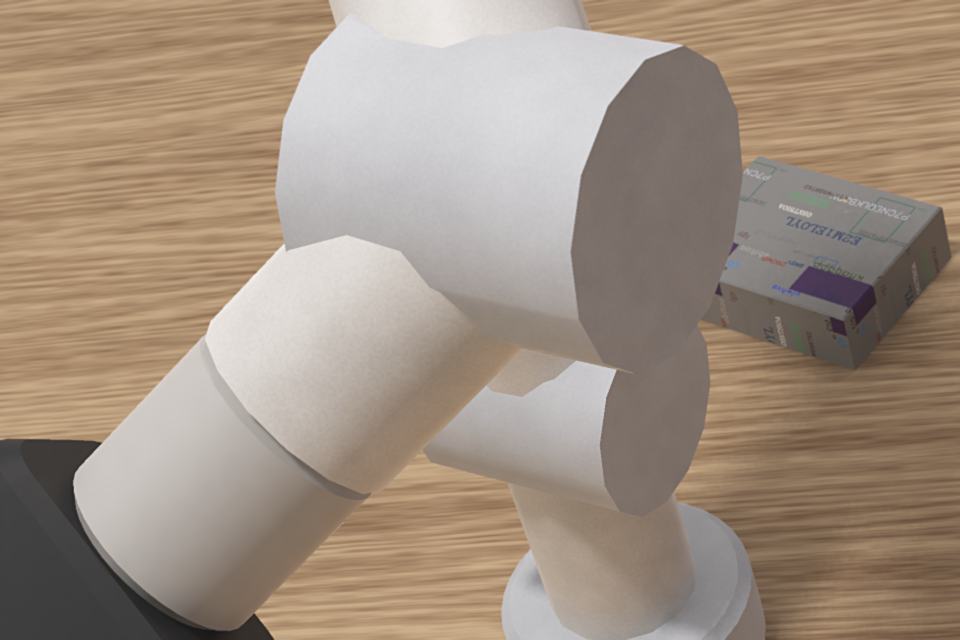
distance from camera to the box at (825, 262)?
From the viewpoint of this photo, the box at (825, 262) is 108.2 cm away.

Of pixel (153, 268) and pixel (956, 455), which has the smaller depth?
In this photo, of pixel (153, 268) and pixel (956, 455), the one closer to the camera is pixel (956, 455).

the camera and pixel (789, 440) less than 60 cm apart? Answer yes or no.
no

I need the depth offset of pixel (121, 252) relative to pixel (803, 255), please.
Pixel (121, 252) sits deeper in the scene than pixel (803, 255), by 16.6 cm.

